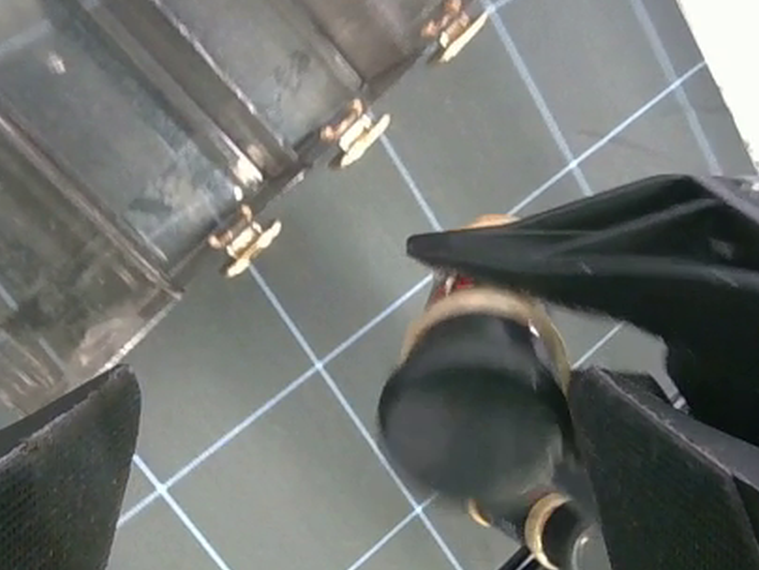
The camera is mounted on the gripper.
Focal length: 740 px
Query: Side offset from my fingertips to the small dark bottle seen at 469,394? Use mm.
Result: 23 right
